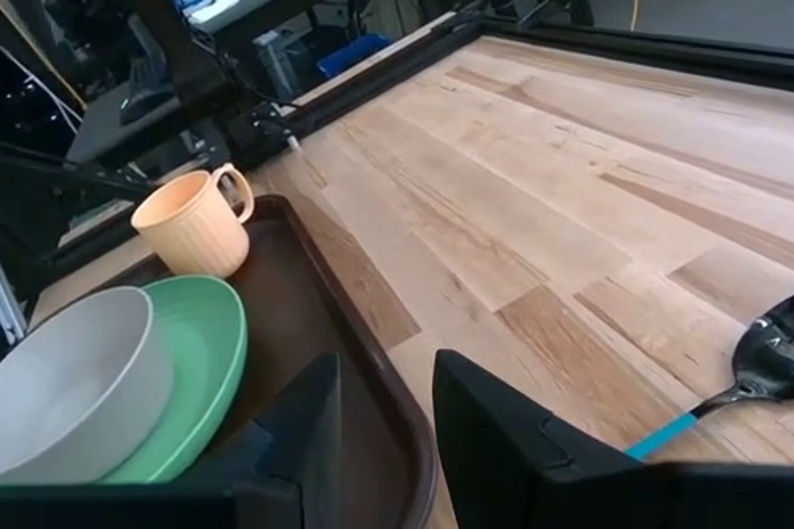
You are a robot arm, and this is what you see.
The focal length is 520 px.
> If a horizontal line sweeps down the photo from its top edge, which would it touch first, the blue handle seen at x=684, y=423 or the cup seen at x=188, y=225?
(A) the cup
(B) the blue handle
(A)
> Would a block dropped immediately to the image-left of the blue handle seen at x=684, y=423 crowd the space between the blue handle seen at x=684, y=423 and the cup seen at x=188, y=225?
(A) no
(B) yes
(B)
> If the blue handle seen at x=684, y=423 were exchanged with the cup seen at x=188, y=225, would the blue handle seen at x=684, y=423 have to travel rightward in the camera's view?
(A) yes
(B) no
(B)
